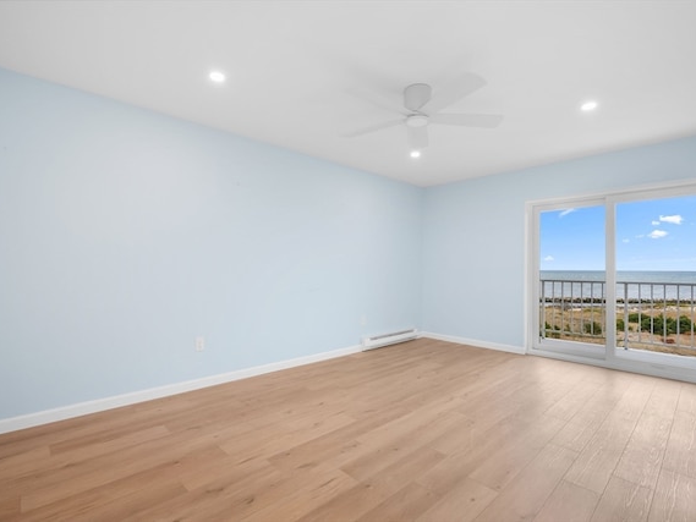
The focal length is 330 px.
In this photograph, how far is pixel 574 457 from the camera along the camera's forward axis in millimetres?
1948

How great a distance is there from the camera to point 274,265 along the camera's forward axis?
3644 millimetres

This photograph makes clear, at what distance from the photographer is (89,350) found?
8.28ft

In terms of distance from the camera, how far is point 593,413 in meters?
2.57

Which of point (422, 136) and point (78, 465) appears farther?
point (422, 136)

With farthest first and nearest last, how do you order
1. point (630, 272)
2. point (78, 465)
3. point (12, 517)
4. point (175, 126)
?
point (630, 272)
point (175, 126)
point (78, 465)
point (12, 517)

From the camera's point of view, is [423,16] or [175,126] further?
[175,126]

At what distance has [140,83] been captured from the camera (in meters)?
2.45

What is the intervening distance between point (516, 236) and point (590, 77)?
8.11ft

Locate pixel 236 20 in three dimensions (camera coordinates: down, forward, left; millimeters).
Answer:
(-1342, 1817, 620)

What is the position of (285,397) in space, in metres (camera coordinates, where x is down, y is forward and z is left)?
(1.19, 2.85, 0.55)

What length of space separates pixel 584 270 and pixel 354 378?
3349 mm

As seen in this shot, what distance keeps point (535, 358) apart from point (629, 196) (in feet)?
7.17

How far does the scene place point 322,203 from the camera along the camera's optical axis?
13.6ft

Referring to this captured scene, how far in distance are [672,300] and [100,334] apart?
6.23 metres

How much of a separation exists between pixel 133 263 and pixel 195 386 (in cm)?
125

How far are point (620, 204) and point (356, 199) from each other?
10.3ft

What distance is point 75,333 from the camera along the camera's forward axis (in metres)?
2.46

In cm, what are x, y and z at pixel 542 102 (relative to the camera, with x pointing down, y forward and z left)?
(-129, 265, -158)

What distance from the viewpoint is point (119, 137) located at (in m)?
2.69

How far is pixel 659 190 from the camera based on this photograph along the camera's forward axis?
352 centimetres

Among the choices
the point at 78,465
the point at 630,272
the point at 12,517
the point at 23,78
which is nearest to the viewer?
the point at 12,517
